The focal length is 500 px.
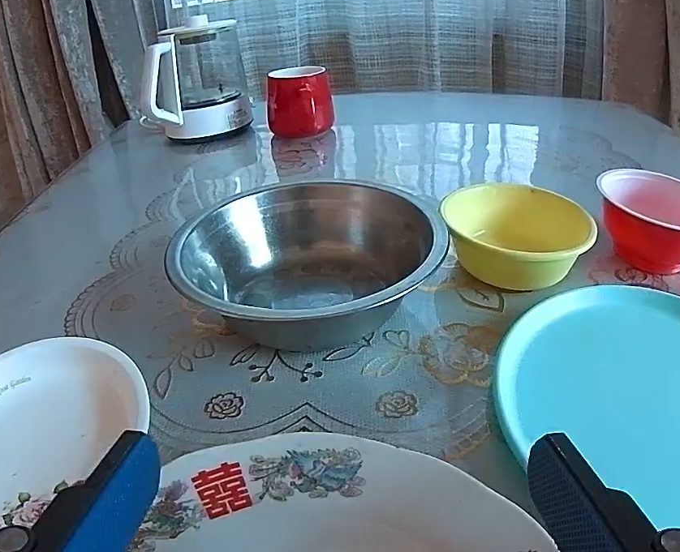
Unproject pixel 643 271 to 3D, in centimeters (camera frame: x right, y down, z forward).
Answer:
(24.0, -0.5, 34.4)

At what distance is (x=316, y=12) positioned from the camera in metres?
1.045

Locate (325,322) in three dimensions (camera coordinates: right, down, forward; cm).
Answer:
(-0.7, 2.4, 25.4)

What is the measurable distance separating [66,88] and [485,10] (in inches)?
39.72

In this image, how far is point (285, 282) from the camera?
0.354m

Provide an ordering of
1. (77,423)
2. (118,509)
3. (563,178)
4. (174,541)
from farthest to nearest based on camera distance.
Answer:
(563,178), (77,423), (174,541), (118,509)

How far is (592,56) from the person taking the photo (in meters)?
0.960

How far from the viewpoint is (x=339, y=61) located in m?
1.098

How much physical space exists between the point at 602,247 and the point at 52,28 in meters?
1.145

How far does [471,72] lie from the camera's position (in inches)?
41.77

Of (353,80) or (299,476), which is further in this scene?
(353,80)

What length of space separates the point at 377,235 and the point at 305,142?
1.049 ft

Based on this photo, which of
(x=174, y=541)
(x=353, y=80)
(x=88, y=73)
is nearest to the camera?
(x=174, y=541)

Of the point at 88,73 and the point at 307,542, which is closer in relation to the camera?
the point at 307,542

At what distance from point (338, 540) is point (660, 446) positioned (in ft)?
0.555

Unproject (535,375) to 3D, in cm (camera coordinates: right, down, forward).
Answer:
(10.8, 5.5, 25.8)

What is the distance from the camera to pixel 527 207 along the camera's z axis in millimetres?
381

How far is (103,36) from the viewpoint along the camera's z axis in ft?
2.994

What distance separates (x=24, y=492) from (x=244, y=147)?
0.516 metres

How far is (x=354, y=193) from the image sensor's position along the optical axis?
1.212 feet

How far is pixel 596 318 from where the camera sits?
0.960ft

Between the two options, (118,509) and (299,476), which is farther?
(299,476)

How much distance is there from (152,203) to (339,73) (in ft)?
2.461
